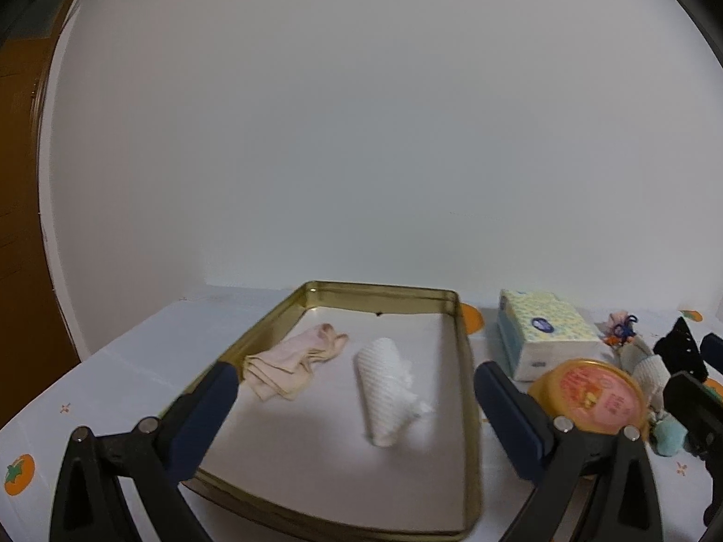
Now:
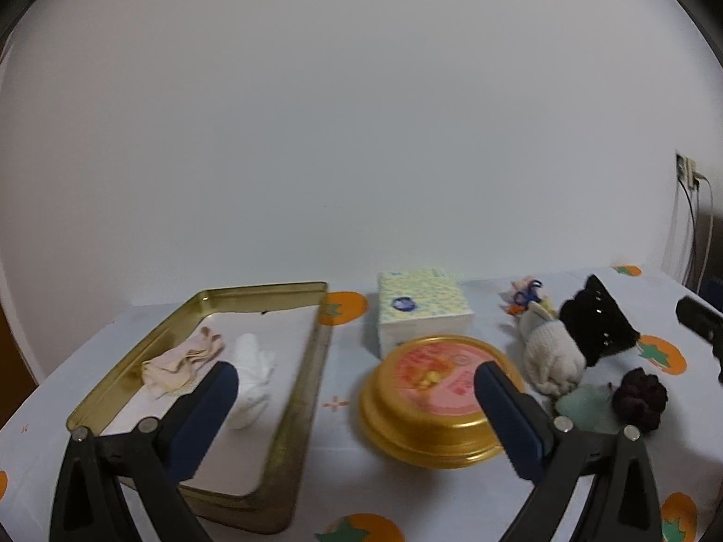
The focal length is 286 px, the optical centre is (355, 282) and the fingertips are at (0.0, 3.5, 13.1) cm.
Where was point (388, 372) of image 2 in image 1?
[557, 392]
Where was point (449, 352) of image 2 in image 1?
[595, 375]
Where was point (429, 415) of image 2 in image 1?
[604, 432]
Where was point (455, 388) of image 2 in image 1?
[609, 408]
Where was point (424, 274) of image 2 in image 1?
[547, 297]
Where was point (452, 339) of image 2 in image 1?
[594, 363]
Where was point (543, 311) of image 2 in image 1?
[645, 346]
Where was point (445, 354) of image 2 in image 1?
[592, 377]
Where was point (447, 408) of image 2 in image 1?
[609, 426]
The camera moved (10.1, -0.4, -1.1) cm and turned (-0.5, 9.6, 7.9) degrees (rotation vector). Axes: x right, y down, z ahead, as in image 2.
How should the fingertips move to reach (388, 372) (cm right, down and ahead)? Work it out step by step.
Same point in image 1: (557, 392)
Lens distortion: too large to triangulate
Depth: about 18.5 cm
Right of the camera: about 2.2 cm
Down from the camera: about 6.1 cm
Offset = (right, down, depth) - fingertips = (2.2, 6.1, 18.5) - (0.0, 3.5, 13.1) = (2.2, 2.6, 5.4) cm
Would closing now pinch that exact spot? no
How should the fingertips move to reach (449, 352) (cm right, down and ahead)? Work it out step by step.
Same point in image 1: (595, 375)
Lens distortion: too large to triangulate
Depth: about 19.8 cm
Right of the camera: about 7.0 cm
Down from the camera: about 5.2 cm
Offset = (right, down, depth) - fingertips = (7.0, 5.2, 19.8) - (0.0, 3.5, 13.1) = (7.0, 1.7, 6.7) cm
Would closing now pinch that exact spot? no
